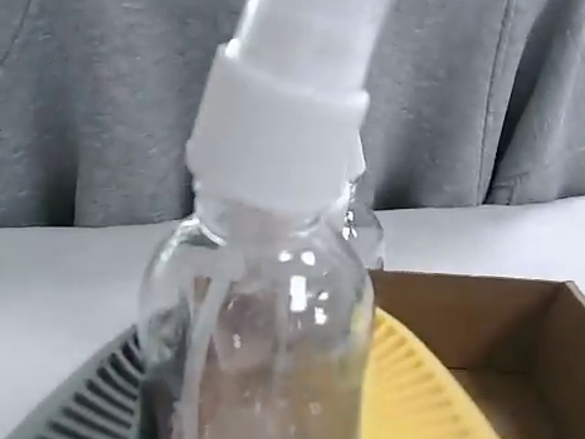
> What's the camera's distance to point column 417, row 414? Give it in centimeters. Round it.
I'd say 9 centimeters.
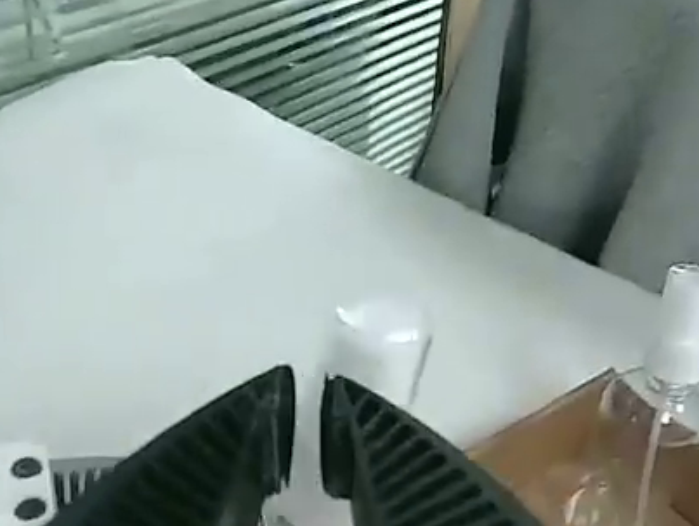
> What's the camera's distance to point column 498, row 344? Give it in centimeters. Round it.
I'd say 46 centimeters.
